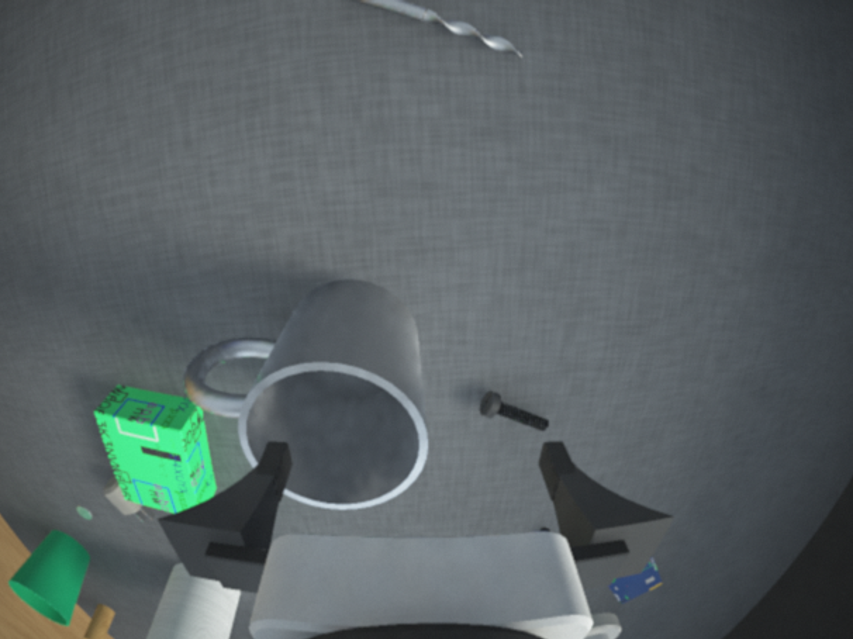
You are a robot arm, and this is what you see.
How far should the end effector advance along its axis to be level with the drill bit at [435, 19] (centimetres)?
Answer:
7.2 cm
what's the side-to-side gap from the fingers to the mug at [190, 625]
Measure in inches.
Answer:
7.3 in to the left
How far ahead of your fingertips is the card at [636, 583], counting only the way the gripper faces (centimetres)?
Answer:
8.8 cm
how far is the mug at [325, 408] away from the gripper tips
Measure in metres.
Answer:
0.078 m
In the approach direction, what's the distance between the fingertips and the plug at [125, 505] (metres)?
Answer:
0.054 m
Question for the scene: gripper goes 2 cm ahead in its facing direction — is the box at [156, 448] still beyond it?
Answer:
yes
